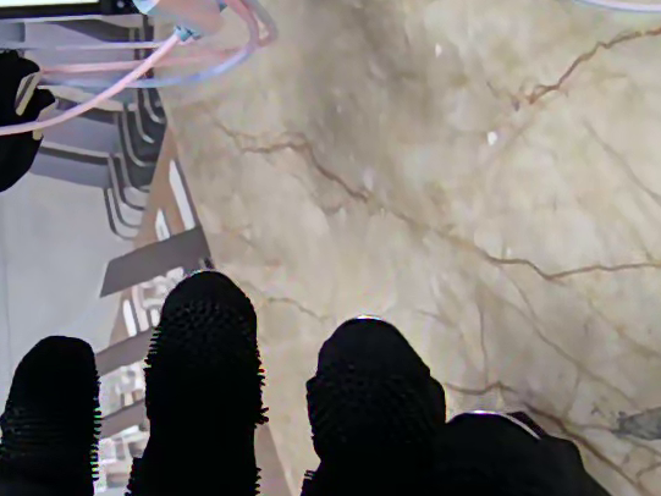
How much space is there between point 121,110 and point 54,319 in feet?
1.243

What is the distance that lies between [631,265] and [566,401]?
0.054m

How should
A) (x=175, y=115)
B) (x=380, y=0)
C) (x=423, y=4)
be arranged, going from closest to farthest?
(x=423, y=4)
(x=380, y=0)
(x=175, y=115)

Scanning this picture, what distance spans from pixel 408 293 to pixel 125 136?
64.9 cm

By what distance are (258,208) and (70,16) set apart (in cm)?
52.1

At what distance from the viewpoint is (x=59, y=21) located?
2.857ft

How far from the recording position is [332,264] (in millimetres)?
416

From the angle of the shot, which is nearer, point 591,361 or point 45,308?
point 591,361

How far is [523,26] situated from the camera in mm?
253

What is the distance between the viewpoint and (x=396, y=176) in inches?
13.26

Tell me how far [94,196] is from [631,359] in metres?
0.677

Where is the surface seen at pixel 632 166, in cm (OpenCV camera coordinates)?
(8.1, -2.1, 21.7)

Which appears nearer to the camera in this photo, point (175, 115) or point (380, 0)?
point (380, 0)

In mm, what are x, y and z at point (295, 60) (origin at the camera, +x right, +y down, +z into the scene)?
(-25, -116, 439)

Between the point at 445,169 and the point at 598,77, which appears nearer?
the point at 598,77

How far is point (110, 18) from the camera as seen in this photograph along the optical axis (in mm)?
886

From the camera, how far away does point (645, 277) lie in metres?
0.215

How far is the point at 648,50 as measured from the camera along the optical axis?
0.691ft

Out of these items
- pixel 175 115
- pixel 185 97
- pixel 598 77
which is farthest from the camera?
pixel 175 115

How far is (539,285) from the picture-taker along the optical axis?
25.4 centimetres

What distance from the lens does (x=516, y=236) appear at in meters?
0.264

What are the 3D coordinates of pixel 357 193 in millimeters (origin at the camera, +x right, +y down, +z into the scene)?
(11, -28, 376)
